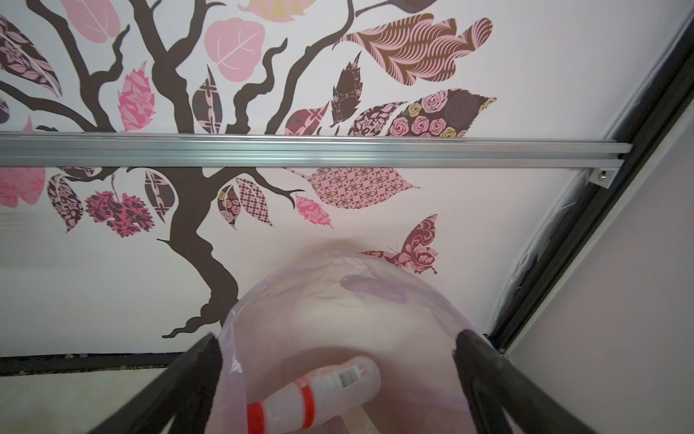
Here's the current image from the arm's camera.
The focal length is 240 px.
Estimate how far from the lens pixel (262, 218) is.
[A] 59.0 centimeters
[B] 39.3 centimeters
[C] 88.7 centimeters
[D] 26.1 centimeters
[B]
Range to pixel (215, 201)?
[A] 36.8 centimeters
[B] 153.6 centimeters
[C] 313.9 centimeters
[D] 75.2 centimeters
[A]
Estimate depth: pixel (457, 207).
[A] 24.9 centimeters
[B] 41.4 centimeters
[B]
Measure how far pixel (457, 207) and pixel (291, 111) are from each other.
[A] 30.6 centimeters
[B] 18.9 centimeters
[A]
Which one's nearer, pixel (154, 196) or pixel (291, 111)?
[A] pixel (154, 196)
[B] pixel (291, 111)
[B]
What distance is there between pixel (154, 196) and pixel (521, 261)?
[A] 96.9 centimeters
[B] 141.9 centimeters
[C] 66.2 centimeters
[C]
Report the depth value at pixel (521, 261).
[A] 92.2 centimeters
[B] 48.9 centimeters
[B]
